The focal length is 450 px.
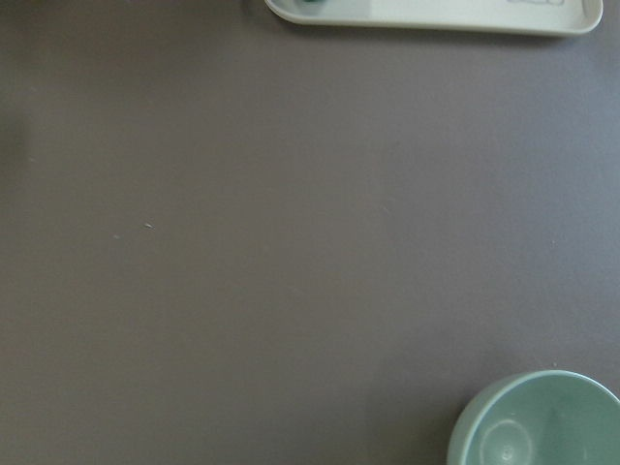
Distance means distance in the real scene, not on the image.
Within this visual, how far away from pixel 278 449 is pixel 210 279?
125 mm

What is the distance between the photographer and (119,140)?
0.319 meters

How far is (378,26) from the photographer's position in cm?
36.9

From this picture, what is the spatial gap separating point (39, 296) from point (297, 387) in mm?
183

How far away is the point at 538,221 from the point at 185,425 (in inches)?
12.24

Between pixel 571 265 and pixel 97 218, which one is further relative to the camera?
pixel 571 265

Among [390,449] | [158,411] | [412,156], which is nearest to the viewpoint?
[158,411]

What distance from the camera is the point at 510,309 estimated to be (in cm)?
35.4

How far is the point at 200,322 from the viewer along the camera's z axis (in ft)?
1.020

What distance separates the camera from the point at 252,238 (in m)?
0.326

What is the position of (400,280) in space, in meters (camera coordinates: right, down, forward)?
(0.068, 0.034, 0.341)

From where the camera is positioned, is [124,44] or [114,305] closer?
[114,305]

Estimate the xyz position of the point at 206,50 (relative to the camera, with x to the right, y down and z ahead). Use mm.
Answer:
(-78, -139, 340)

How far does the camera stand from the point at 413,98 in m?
0.365

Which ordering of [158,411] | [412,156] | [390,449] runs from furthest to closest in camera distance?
[412,156]
[390,449]
[158,411]

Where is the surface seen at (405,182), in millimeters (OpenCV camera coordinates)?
(74, -41, 353)

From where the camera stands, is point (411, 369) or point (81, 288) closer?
point (81, 288)

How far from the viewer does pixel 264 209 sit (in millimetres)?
330

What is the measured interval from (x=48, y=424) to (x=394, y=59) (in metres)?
0.363

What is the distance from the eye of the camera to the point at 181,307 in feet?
1.018

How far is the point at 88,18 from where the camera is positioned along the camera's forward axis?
328 mm

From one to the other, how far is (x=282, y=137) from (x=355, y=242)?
0.097m

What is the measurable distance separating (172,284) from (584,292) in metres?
0.324
